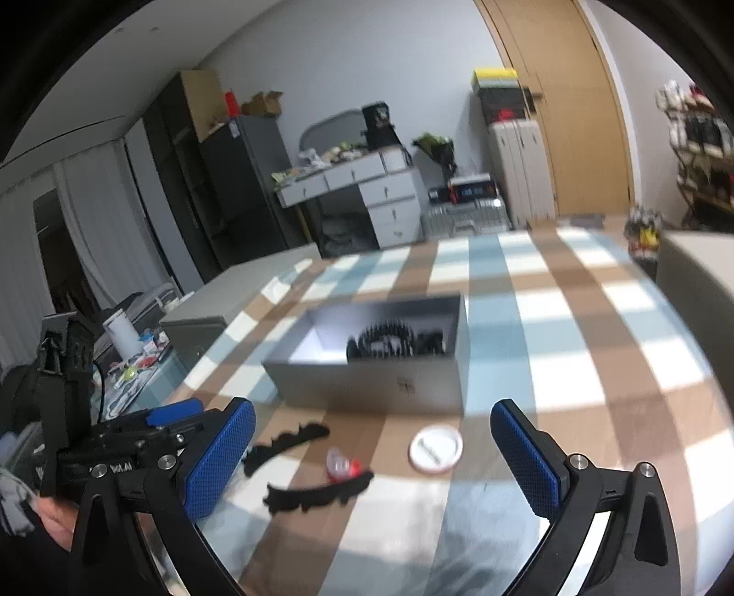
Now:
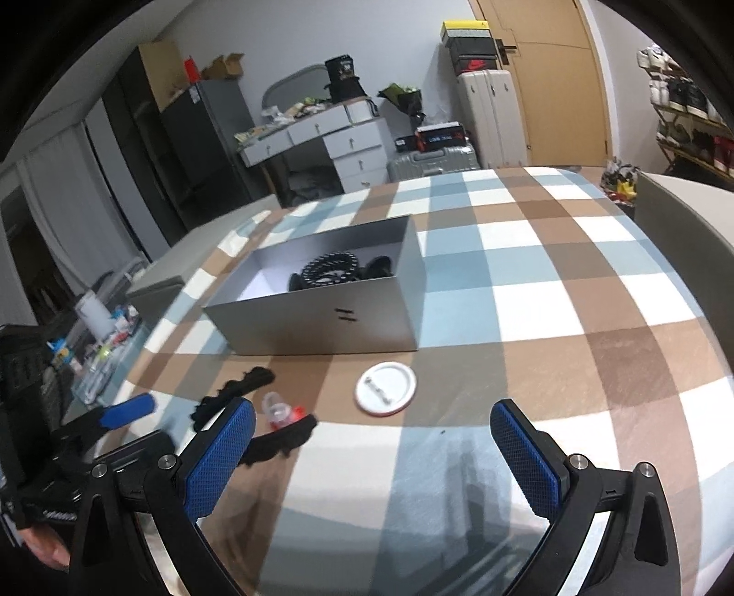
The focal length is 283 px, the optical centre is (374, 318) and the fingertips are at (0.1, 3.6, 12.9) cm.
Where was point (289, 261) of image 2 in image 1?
[342, 322]
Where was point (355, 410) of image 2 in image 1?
[408, 467]
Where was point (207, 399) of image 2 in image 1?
[260, 447]
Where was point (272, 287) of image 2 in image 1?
[324, 346]
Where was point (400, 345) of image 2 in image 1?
[449, 411]
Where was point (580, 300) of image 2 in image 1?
[604, 371]
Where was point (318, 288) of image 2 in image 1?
[379, 359]
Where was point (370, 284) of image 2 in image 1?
[431, 364]
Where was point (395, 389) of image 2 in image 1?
[445, 450]
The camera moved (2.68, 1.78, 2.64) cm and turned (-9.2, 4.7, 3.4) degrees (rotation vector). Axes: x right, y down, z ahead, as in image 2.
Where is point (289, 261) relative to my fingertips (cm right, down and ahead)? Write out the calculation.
Match in image 1: (342, 322)
Lens distortion: too large to triangulate
Depth ≈ 28.5 cm
Right of the camera ≈ -9.0 cm
Down from the camera ≈ -6.1 cm
From the fingertips = (right, down, depth) - fingertips = (-9.0, -6.1, 28.5) - (0.1, 3.6, 12.9) = (-9.1, -9.7, 15.6) cm
Would the fingertips close on that exact spot? no
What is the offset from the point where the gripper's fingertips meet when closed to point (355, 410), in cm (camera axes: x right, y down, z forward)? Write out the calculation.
Match in image 1: (408, 467)
Lens distortion: too large to triangulate
Depth ≈ 17.8 cm
Right of the camera ≈ -1.3 cm
Down from the camera ≈ 6.0 cm
From the fingertips = (right, down, depth) - fingertips = (-1.3, 6.0, 17.8) - (0.1, 3.6, 12.9) = (-1.4, 2.4, 4.9) cm
Would the fingertips close on that exact spot? no
